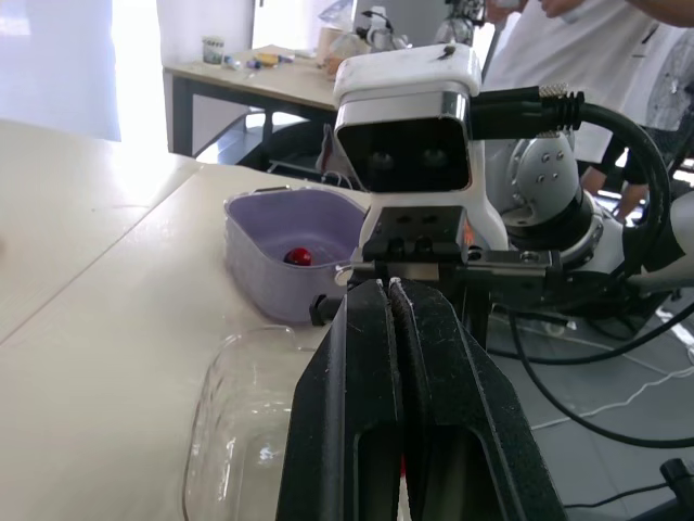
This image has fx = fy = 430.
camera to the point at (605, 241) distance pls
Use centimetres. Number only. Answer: 28.9
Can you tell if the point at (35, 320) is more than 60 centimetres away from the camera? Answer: no
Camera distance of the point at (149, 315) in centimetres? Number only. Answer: 37.9
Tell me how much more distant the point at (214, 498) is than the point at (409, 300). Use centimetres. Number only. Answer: 17.7
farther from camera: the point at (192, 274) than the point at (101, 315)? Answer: yes
